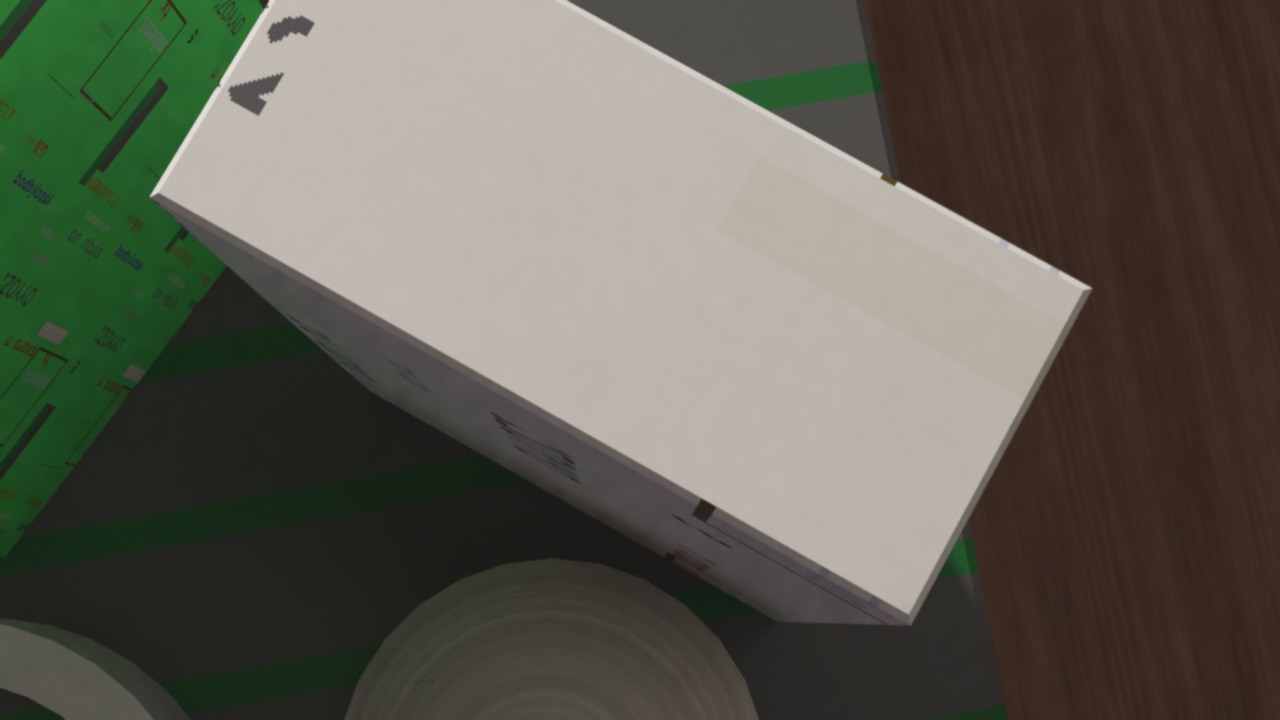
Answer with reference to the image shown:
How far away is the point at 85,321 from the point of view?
31.7 cm

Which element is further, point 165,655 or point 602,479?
point 165,655

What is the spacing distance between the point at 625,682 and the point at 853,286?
117mm

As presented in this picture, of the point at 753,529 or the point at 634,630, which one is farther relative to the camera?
the point at 634,630

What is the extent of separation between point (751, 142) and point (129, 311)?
17.0cm

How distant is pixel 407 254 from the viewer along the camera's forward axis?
0.194 m

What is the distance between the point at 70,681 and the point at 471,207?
0.175 meters

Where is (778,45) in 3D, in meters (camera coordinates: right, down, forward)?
(0.027, -0.061, 0.374)

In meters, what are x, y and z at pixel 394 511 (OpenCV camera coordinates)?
(-0.046, 0.028, 0.361)

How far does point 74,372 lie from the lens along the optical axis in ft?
1.076

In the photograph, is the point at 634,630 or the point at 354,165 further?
the point at 634,630

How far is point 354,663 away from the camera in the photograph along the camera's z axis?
14.08 inches

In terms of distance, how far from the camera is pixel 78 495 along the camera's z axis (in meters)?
0.361

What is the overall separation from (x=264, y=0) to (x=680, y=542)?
0.158 meters

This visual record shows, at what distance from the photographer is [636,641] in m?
0.299

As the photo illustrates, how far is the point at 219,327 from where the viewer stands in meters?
0.366

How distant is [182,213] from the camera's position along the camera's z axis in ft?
0.641
